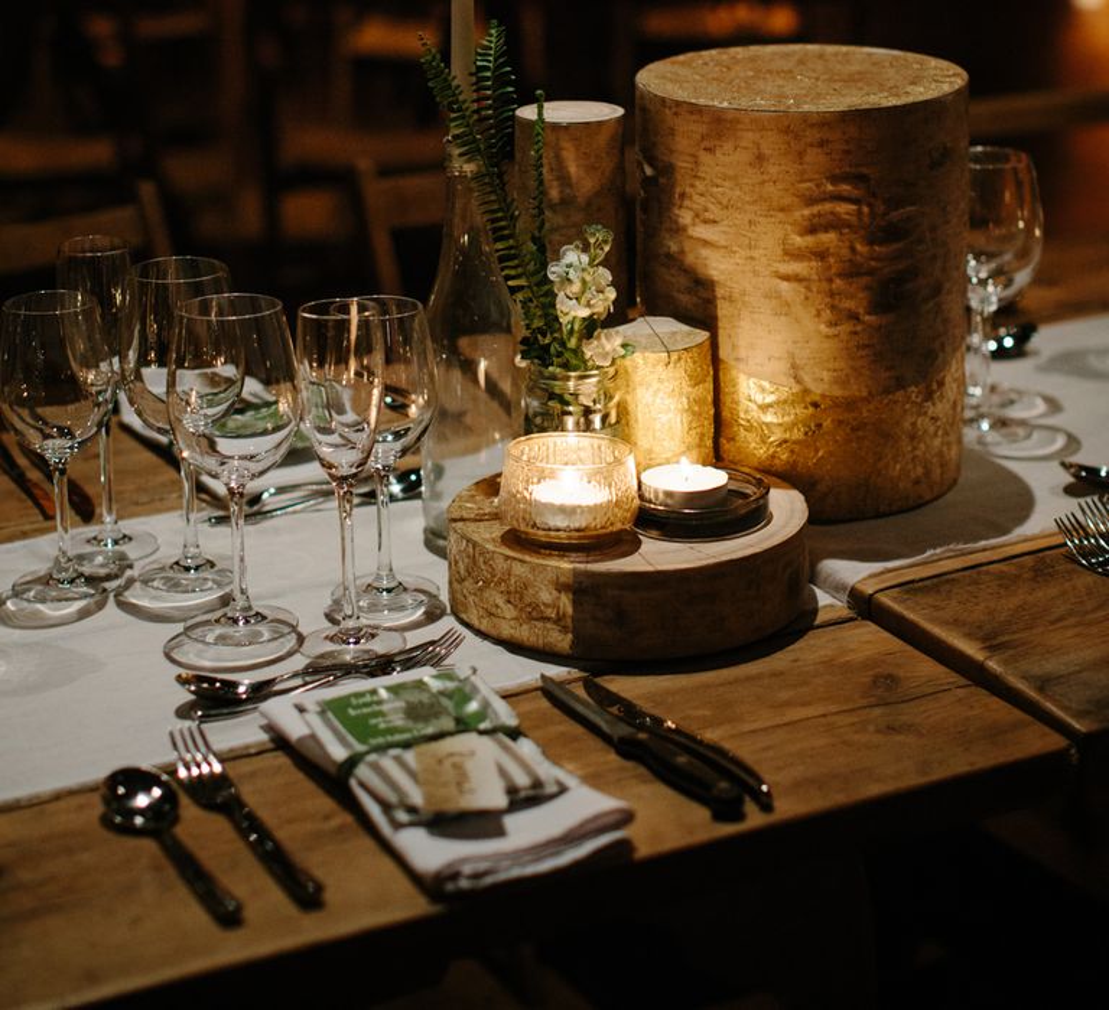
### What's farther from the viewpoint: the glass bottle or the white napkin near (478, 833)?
glass bottle

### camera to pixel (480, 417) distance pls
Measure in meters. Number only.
1.61

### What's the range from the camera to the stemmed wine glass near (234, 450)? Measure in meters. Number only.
1.39

